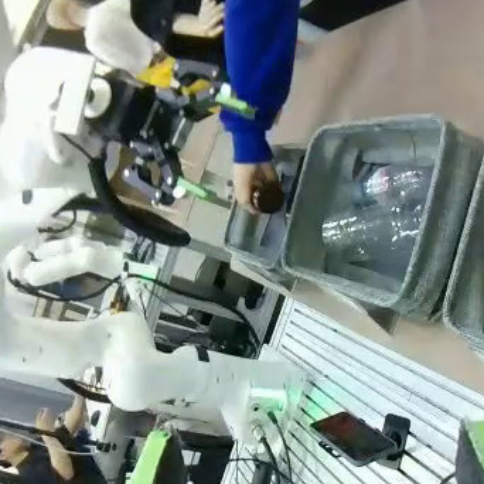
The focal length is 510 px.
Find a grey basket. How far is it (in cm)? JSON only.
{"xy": [377, 142], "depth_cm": 70.2}
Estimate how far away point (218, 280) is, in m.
2.771
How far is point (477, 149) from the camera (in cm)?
53.4
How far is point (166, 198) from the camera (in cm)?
51.2
